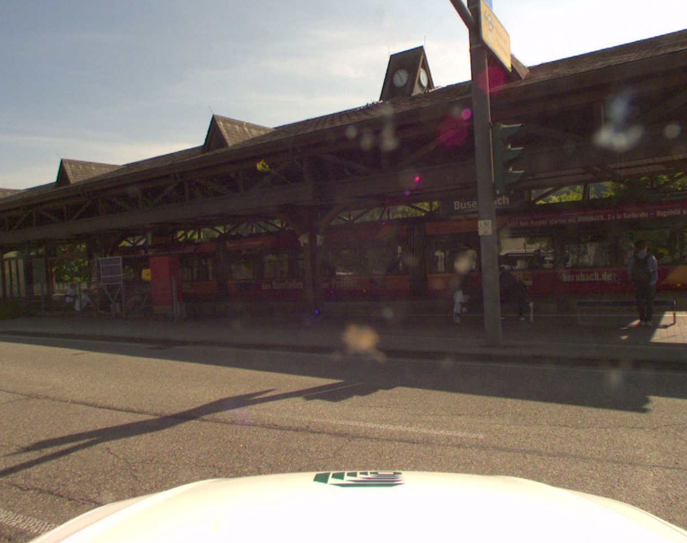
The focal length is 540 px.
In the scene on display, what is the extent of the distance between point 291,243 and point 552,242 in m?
11.8

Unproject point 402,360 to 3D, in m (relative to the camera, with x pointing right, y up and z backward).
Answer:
(0.96, -1.43, -8.74)

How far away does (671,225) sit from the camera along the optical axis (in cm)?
1704

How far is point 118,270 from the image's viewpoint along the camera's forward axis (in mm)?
17221

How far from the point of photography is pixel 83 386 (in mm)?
7712

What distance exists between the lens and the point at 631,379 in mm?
6722

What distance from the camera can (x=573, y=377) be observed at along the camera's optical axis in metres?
7.01

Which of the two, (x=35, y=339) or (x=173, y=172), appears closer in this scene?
(x=35, y=339)

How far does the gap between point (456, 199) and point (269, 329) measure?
546 centimetres

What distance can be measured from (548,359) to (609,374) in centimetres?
97

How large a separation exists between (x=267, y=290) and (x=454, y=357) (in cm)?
1866

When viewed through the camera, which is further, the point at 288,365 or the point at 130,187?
the point at 130,187

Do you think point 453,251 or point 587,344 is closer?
point 587,344

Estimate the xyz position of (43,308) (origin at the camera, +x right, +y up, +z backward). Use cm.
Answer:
(-1102, -133, -2003)

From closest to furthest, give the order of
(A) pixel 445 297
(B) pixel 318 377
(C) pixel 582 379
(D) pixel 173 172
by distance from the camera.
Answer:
(C) pixel 582 379
(B) pixel 318 377
(D) pixel 173 172
(A) pixel 445 297

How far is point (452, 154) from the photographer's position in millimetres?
19706

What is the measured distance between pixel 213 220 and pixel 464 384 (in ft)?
38.0

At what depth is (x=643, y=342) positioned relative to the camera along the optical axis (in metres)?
9.00

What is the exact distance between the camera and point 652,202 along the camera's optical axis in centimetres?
1742

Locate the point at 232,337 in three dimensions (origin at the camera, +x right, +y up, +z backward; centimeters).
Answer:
(-241, -142, -1182)

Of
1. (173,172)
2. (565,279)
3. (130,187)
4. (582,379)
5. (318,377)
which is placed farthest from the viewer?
(130,187)

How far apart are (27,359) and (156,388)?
15.5 feet

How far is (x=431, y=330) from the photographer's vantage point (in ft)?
37.9
